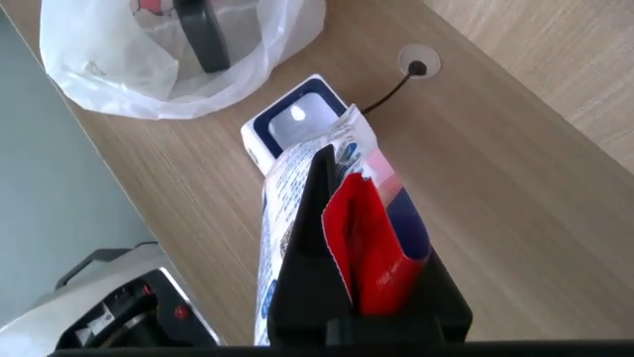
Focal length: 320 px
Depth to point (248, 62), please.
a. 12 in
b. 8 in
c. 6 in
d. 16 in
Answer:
d.
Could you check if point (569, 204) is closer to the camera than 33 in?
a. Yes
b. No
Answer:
a.
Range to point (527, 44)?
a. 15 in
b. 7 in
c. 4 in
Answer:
a.
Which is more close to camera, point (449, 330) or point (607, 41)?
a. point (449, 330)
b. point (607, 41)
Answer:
a.
